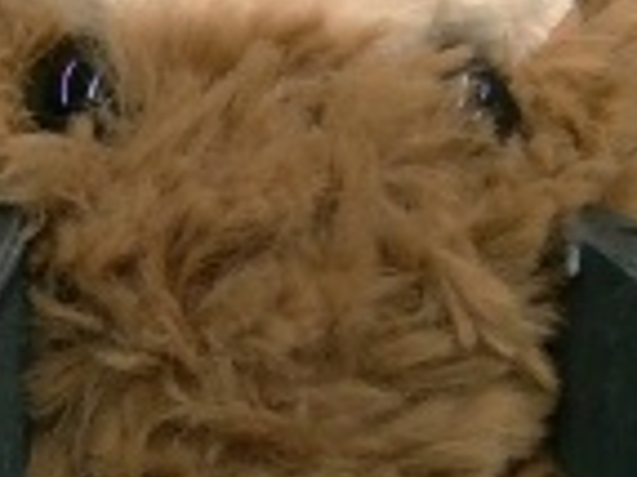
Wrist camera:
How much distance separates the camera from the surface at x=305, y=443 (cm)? 9.0 cm
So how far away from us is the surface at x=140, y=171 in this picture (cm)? 9.1 cm
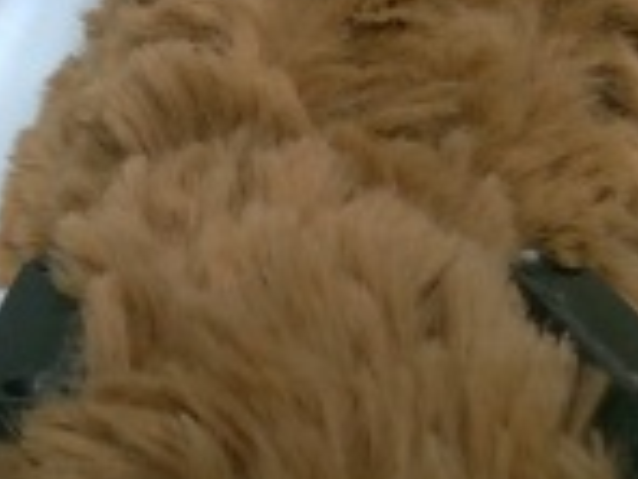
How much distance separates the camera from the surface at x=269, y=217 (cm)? 8.5 cm
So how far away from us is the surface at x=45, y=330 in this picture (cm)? 8.3 cm
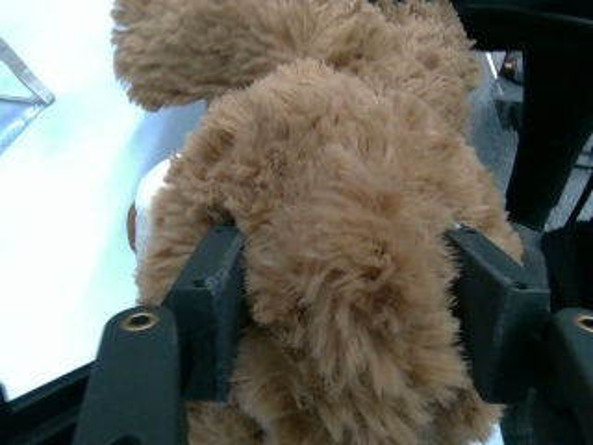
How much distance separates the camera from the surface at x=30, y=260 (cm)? 21.9 cm
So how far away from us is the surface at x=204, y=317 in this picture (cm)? 7.3 cm
